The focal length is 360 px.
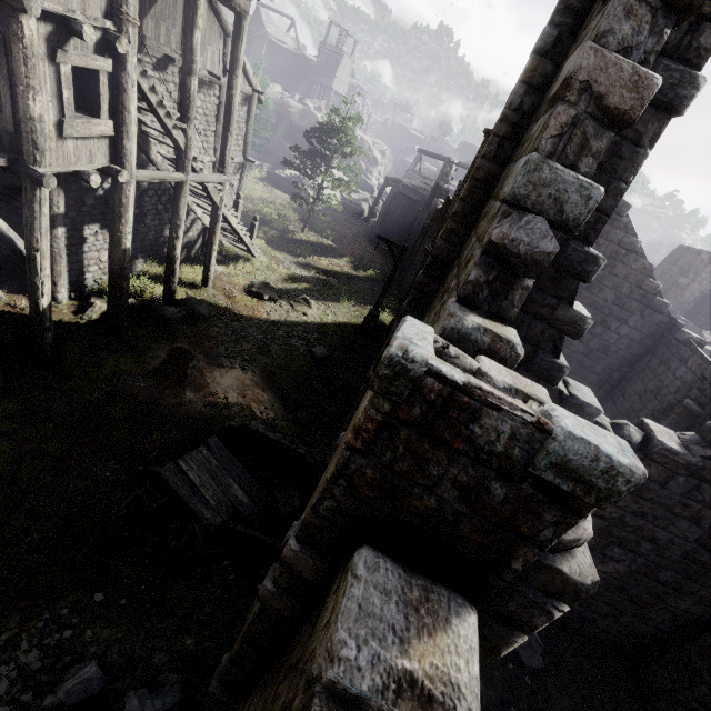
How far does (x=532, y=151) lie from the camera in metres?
3.45

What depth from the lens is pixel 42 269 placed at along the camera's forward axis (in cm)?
848

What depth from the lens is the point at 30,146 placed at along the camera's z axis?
722cm

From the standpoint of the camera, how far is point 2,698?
512cm

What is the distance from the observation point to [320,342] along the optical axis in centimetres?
1600

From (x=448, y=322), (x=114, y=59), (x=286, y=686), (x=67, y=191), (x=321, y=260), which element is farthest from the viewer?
(x=321, y=260)

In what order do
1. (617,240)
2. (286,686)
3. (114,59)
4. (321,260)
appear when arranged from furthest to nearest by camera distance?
(321,260)
(617,240)
(114,59)
(286,686)

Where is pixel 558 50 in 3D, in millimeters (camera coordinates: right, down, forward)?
(2738, -4118, 4801)

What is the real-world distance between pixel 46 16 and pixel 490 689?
16.6m

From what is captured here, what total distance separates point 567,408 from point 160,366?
11242 millimetres

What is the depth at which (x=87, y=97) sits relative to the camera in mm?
8211

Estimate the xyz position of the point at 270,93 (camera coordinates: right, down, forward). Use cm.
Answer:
(-878, -2702, 3672)

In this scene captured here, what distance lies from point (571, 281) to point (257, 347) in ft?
36.9

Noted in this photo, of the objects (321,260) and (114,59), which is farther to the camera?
(321,260)

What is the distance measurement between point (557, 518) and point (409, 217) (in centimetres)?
3125

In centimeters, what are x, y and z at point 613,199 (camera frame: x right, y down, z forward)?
(402, -243, 554)

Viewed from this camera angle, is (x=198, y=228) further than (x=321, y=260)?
No

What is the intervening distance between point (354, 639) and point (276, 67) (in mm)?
61250

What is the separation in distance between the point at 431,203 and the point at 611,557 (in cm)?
2401

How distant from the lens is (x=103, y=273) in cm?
1293

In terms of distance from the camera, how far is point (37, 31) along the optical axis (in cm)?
660

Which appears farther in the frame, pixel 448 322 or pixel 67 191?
pixel 67 191

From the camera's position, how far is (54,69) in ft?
23.3
